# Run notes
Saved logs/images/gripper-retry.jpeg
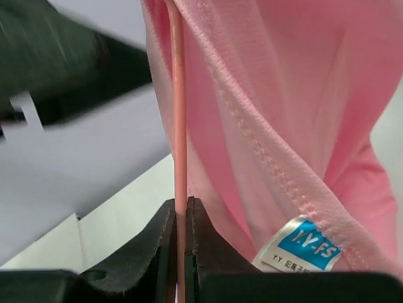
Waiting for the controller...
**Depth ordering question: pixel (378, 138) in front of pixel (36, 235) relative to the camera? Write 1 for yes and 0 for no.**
1

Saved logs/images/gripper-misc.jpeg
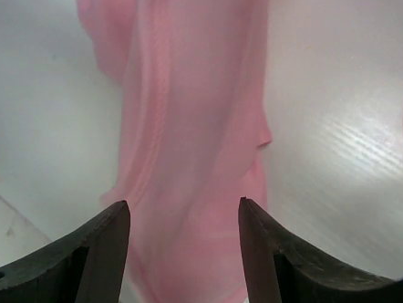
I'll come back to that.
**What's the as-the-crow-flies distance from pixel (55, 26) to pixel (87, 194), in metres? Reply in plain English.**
Approximately 0.16 m.

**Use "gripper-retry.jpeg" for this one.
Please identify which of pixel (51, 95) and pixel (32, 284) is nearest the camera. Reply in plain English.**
That would be pixel (32, 284).

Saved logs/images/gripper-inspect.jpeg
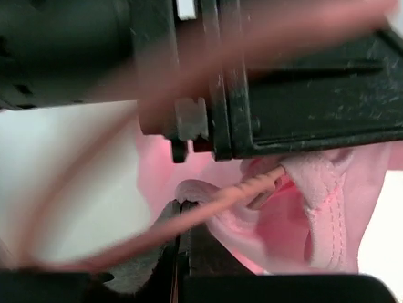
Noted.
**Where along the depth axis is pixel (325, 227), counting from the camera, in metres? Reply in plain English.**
Looks like 0.12 m.

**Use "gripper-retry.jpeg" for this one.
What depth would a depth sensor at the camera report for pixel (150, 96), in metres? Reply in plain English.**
0.65 m, roughly.

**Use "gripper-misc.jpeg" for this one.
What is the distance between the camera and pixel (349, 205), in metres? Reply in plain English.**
Pixel (349, 205) sits about 0.27 m away.

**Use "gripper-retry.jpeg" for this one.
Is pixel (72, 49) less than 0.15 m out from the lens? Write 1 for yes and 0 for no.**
1

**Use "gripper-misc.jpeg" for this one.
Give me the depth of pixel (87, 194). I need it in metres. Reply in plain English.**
It's 0.31 m away.

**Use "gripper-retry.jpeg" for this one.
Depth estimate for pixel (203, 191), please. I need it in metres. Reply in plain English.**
I'd estimate 0.14 m.

